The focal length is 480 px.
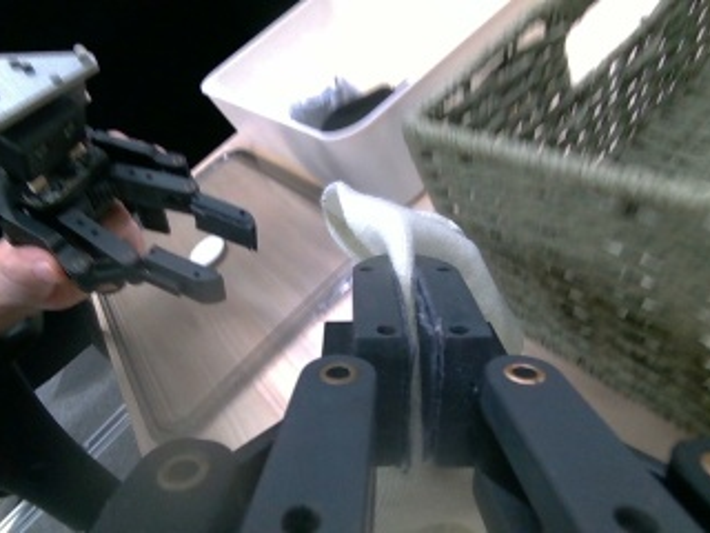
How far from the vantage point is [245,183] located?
1.556 feet

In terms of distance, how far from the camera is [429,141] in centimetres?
16.9

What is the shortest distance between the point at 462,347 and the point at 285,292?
0.879 feet

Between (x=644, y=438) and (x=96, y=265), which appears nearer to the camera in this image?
(x=644, y=438)

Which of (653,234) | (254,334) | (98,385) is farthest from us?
(98,385)

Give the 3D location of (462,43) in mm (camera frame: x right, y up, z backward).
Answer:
(67, 139, -297)

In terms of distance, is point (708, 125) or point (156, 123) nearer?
point (708, 125)

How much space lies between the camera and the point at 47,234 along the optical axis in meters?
0.235

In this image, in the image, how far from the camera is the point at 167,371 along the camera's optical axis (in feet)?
1.114

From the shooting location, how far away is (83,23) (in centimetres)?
105.9

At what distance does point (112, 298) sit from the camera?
0.446 m

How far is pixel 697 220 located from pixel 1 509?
167.5 centimetres

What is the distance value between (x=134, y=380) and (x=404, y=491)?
0.306m

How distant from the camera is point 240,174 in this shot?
0.490 meters

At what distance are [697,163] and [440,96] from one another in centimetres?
15.7

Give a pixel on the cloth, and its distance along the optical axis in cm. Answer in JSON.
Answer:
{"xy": [393, 236], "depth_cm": 11.5}

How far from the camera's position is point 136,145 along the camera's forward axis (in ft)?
0.931

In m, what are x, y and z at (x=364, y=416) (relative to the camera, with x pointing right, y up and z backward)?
(0.001, -0.019, -0.061)
